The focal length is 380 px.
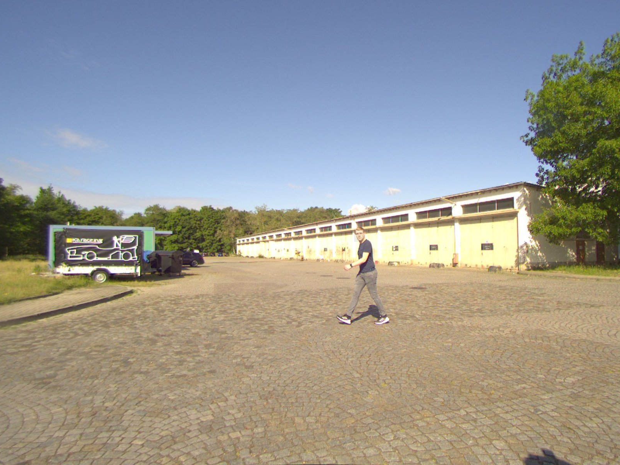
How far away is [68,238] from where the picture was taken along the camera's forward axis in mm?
16803

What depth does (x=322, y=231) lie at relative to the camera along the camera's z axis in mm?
56518

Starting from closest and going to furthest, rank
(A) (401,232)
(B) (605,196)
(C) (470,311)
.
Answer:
(C) (470,311) → (B) (605,196) → (A) (401,232)

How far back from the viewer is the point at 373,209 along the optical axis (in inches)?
1675

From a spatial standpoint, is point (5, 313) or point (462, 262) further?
point (462, 262)

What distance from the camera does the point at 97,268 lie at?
670 inches

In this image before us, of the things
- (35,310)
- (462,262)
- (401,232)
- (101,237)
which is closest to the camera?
(35,310)

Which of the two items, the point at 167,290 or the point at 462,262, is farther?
the point at 462,262

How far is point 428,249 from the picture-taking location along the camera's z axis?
33880 millimetres

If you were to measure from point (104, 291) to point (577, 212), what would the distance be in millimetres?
22270

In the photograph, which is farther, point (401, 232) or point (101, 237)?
point (401, 232)

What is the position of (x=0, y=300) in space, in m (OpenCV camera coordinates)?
(-8.05, 1.71, 10.20)

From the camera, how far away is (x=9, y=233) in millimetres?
57487

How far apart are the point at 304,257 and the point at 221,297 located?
45560mm

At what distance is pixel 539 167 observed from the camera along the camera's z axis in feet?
76.1

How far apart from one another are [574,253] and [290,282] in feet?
72.0

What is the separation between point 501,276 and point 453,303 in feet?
37.4

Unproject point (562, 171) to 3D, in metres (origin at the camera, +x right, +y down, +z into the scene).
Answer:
(13.81, -3.21, 20.52)

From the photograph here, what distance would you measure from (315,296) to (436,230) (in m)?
24.0

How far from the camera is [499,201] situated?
87.3ft

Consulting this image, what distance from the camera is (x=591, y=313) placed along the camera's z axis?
8198 millimetres

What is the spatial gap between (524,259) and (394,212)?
1551 centimetres

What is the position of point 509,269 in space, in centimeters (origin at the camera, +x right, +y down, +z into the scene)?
(1282, 229, 2408)
